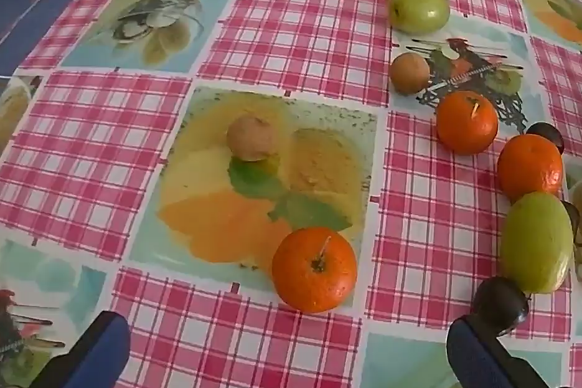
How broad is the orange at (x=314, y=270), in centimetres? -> 3.7 cm
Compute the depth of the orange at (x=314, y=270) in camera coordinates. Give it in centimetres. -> 15.5 cm
